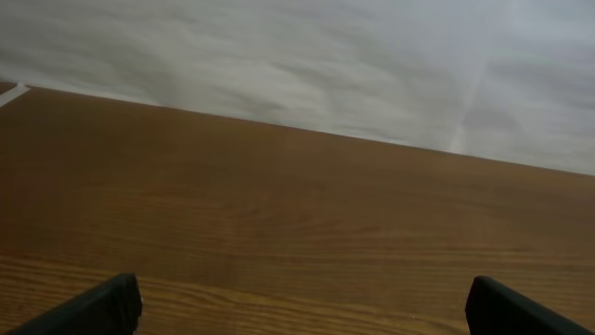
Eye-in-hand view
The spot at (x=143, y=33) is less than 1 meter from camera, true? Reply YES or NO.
YES

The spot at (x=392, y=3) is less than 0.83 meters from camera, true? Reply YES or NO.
YES

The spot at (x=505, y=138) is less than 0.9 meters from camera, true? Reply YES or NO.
YES

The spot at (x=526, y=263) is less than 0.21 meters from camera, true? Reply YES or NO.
NO

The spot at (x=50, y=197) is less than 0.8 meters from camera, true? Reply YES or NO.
YES

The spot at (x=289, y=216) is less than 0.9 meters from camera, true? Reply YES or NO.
YES

